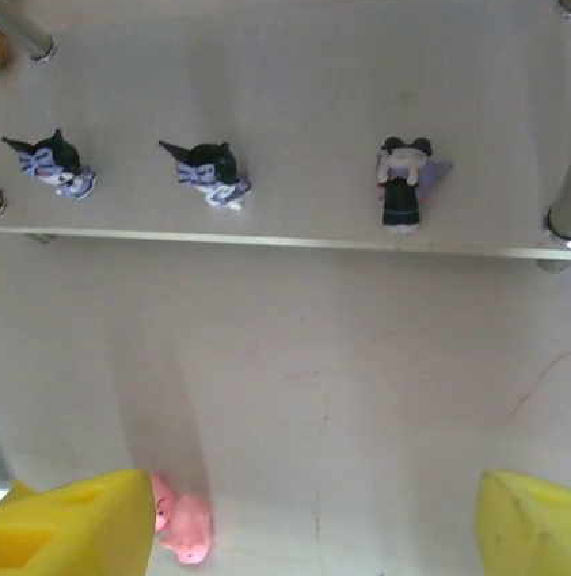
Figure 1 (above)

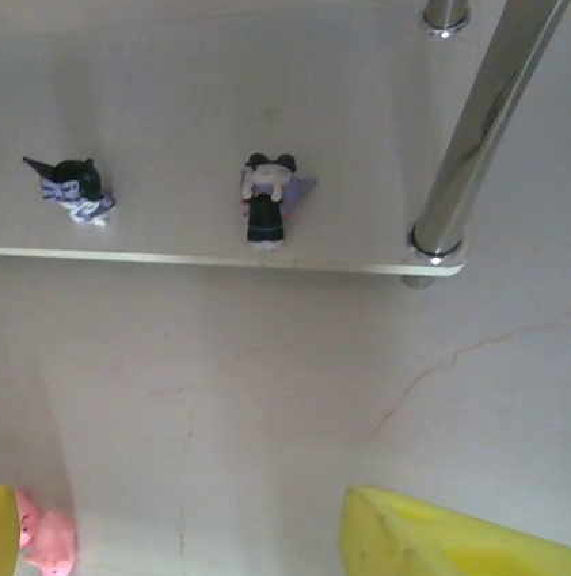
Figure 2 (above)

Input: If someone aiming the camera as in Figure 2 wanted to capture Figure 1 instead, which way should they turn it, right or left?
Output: left
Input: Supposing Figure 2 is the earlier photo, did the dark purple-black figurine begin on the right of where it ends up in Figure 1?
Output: no
